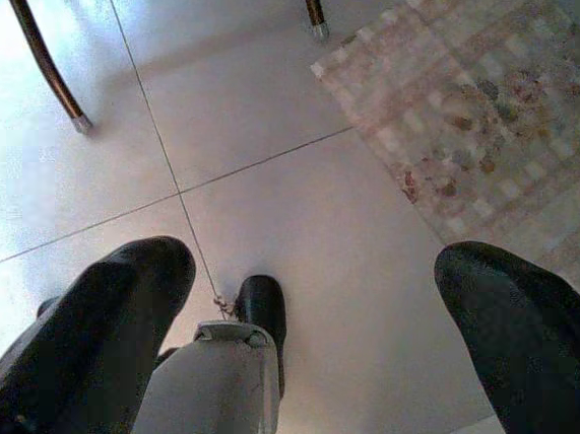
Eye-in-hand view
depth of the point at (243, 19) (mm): 647
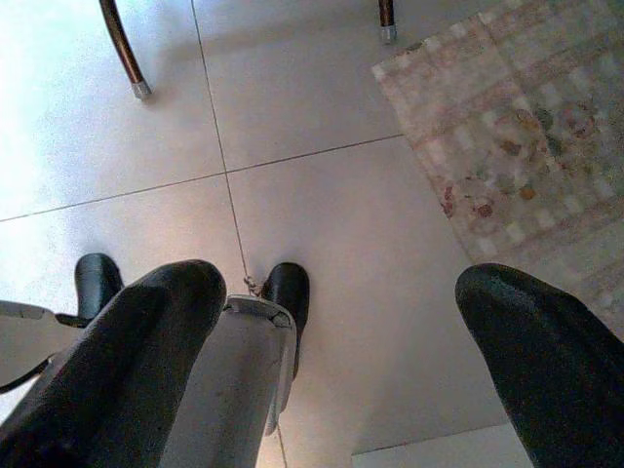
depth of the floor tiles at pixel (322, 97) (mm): 626
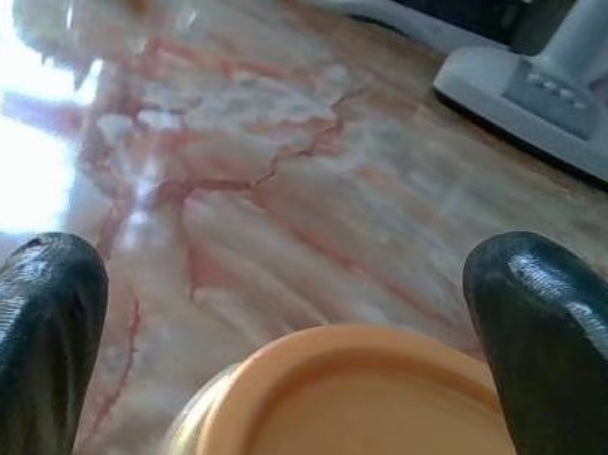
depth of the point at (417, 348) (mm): 181
